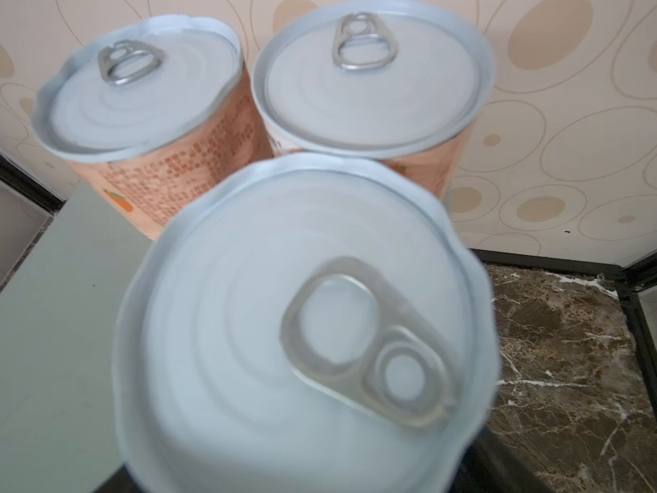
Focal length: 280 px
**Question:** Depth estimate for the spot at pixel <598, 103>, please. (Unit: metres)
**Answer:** 0.293

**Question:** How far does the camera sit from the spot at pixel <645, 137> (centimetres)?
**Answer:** 31.4

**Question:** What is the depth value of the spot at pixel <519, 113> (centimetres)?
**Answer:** 31.7

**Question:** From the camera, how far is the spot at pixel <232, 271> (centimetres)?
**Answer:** 6.3

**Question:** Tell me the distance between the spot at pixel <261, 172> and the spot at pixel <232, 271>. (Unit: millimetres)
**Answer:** 27

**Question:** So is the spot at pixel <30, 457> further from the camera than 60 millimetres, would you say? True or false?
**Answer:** True

